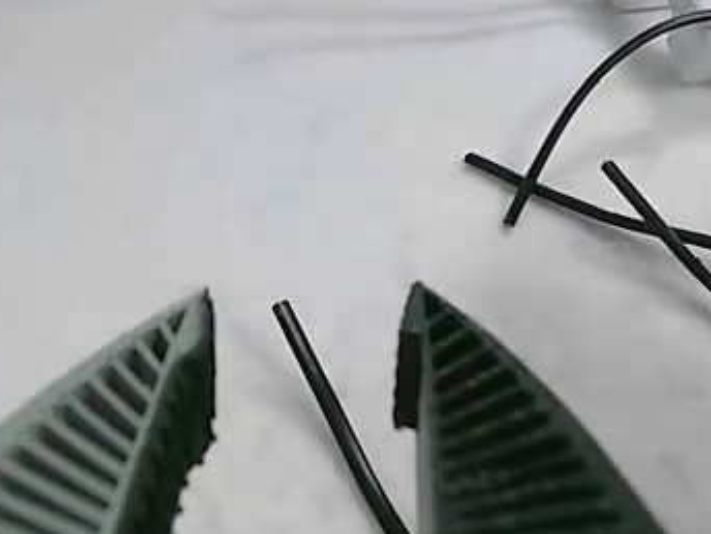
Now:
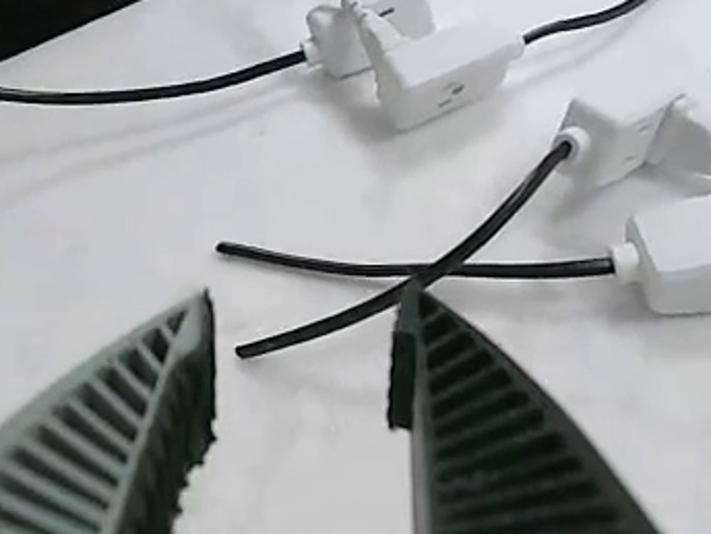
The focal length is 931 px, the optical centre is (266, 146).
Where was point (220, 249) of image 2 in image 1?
[468, 160]
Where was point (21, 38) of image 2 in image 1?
out of view
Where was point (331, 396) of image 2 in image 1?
[571, 337]
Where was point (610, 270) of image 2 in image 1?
out of view
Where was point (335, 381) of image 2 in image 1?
[577, 324]
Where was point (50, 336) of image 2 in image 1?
[287, 199]
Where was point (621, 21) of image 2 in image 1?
out of view
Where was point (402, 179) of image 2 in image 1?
[680, 135]
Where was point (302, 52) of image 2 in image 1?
out of view
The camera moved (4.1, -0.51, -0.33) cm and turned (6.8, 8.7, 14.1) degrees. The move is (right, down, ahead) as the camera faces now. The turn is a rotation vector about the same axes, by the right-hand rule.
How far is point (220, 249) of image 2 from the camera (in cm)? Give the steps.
Match in image 1: (468, 160)
Lens distortion: small
Without the rotation = (468, 160) rotated by (-6.8, -8.7, -14.1) degrees = (336, 237)
Shift in x = 336 - 220 = 116 px
Pixels from centre = 336 - 266 = 70 px
Depth = (focal length * move right - pixels from centre * move ahead) / shift = (931 * 4.1 - 70 * (-0.33)) / 116 = (3817.1 - (-23.1)) / 116 = 3840.2 / 116 = 33.1 cm
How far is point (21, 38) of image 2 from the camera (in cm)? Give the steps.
Match in image 1: out of view, so can't triangulate
Depth by eye: about 74.5 cm
